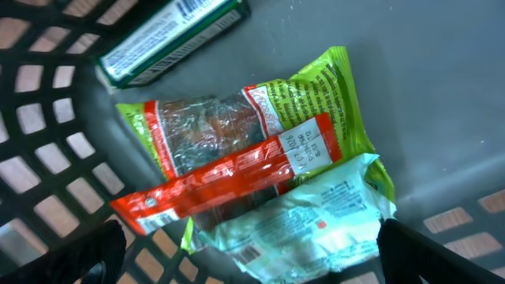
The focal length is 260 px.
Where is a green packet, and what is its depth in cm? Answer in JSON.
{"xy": [190, 131], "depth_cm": 16.9}
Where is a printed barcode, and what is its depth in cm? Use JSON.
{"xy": [248, 255], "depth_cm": 17.6}
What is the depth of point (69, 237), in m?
0.159
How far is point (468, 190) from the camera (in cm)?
18.1
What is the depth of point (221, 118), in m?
0.169
